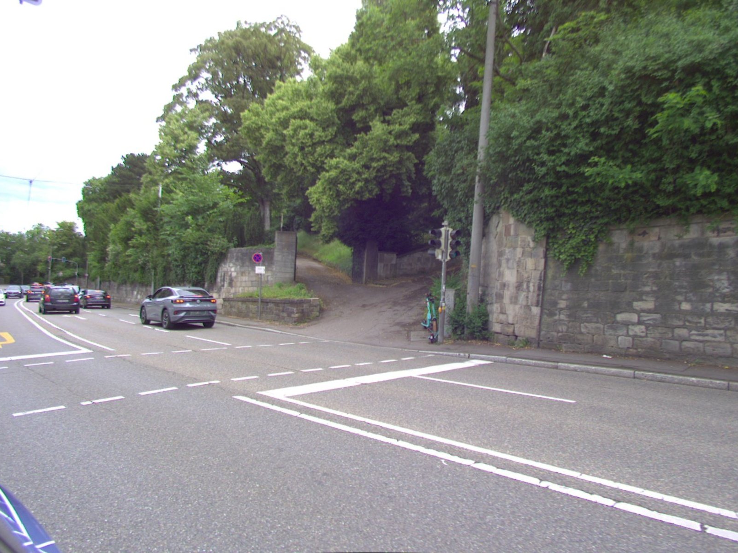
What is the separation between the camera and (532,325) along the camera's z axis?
11.5m

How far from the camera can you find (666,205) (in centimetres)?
1016

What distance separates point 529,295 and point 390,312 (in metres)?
7.56

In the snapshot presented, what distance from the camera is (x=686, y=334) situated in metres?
9.31

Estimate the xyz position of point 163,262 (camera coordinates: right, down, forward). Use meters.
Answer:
(-13.92, -0.89, 31.30)

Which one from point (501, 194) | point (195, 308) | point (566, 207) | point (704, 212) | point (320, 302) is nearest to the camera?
point (704, 212)

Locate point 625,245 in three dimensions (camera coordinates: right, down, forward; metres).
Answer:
(5.74, -0.67, 10.26)

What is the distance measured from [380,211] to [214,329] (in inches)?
412

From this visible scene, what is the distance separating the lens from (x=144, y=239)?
115 ft

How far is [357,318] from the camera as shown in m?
18.1

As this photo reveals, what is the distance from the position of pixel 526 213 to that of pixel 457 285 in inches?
219

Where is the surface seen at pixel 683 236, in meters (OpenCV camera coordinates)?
(6.52, -0.81, 9.50)

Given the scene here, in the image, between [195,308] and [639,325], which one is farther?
[195,308]

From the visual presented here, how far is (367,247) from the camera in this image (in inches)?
983

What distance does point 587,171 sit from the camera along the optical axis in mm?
9361

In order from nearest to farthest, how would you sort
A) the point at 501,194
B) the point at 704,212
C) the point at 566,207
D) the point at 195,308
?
the point at 704,212
the point at 566,207
the point at 501,194
the point at 195,308

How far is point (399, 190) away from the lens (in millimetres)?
26190

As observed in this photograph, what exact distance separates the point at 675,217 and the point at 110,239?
50290 millimetres

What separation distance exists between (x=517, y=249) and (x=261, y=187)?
38979 mm

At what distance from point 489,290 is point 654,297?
4.31m

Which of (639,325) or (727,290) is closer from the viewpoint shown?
(727,290)

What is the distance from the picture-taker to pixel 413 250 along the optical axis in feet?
89.0

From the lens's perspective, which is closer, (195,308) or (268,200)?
(195,308)
